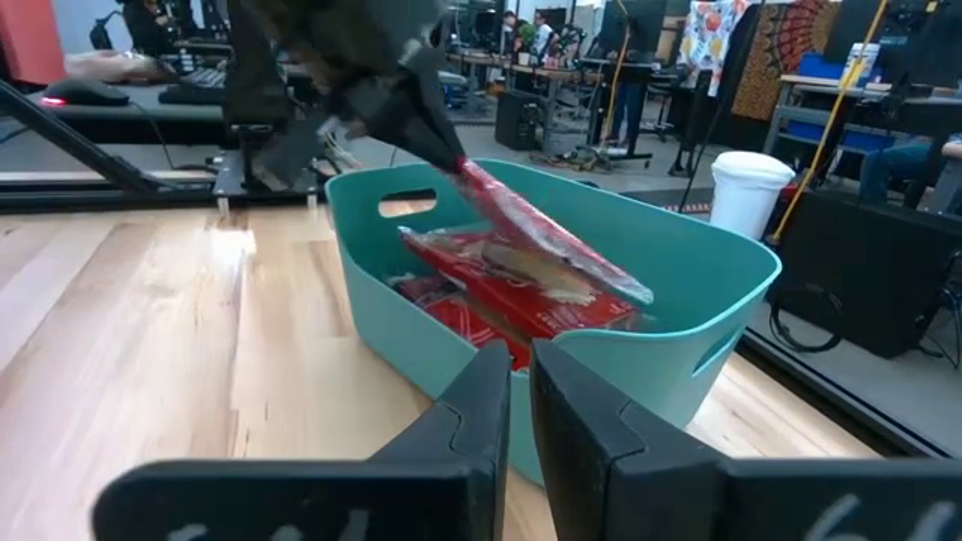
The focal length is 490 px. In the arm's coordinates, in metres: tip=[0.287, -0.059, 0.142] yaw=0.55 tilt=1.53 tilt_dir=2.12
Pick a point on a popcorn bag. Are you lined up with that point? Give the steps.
Popcorn bag: at (535, 239)
Where the gripper would land if it went straight down: below the picture
Error right in the picture ~ 0.028 m
Error up in the picture ~ 0.202 m
Picture right, in the arm's axes = (cos(yaw), sin(yaw)) = (cos(0.55), sin(0.55)) = (0.853, 0.523)
Picture up, in the arm's axes = (-sin(yaw), cos(yaw)) = (-0.523, 0.853)
Move = error right * picture right + error up * picture up = 0.028 * (0.853, 0.523) + 0.202 * (-0.523, 0.853) = (-0.082, 0.187) m
New position = tip + move = (0.287, -0.059) + (-0.082, 0.187) = (0.205, 0.128) m
Length of the move = sqrt((-0.082)**2 + 0.187**2) = 0.204 m
Lined up (within 0.02 m)? 0.204 >= 0.02, so no
